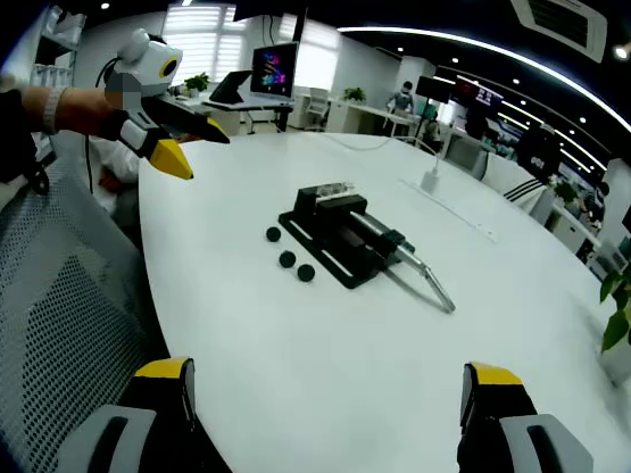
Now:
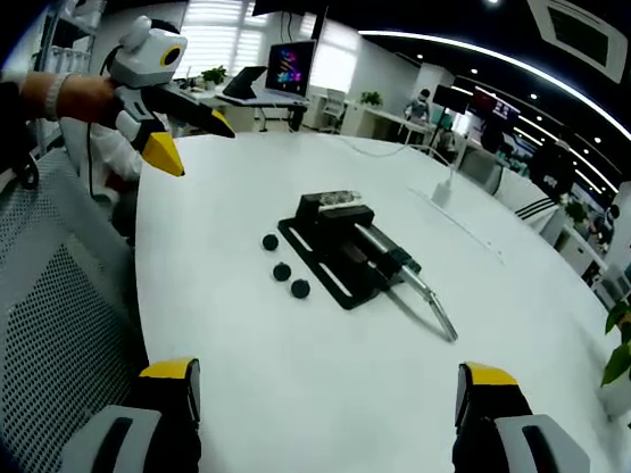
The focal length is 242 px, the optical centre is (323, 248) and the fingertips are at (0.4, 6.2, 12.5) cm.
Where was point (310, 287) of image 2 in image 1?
[315, 270]
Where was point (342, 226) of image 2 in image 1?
[339, 215]
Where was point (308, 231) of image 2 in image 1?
[307, 222]
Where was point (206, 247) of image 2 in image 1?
[211, 243]
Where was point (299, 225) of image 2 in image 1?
[298, 217]
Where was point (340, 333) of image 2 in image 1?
[343, 313]
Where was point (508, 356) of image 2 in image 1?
[506, 327]
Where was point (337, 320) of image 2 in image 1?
[340, 300]
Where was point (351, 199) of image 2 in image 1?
[345, 190]
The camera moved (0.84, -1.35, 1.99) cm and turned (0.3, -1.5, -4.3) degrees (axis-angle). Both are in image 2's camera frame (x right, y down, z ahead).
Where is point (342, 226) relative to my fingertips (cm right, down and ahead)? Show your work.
Same point in image 1: (339, 215)
Lens distortion: small
With the camera's turn undone = (339, 215) rotated by (-0.3, 1.5, 4.3) degrees = (348, 218)
Parallax in y = 218 - 226 = -8 px, too small to triangulate
Depth ≈ 28.7 cm
Right of the camera = (x - centre x) × depth / focal length = (342 - 323) × 28.7 / 242 = 2.3 cm
Down from the camera = (y - centre y) × depth / focal length = (226 - 248) × 28.7 / 242 = -2.6 cm
From the fingertips = (right, down, depth) - fingertips = (2.3, -2.6, 28.7) - (0.4, 6.2, 12.5) = (1.9, -8.8, 16.2) cm
Is that point where the fingertips would close? no
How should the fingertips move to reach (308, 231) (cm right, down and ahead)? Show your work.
Same point in image 1: (307, 222)
Lens distortion: too large to triangulate
Depth ≈ 30.1 cm
Right of the camera = (x - centre x) × depth / focal length = (308 - 323) × 30.1 / 242 = -1.9 cm
Down from the camera = (y - centre y) × depth / focal length = (231 - 248) × 30.1 / 242 = -2.1 cm
From the fingertips = (right, down, depth) - fingertips = (-1.9, -2.1, 30.1) - (0.4, 6.2, 12.5) = (-2.3, -8.3, 17.6) cm
Is that point where the fingertips would close? no
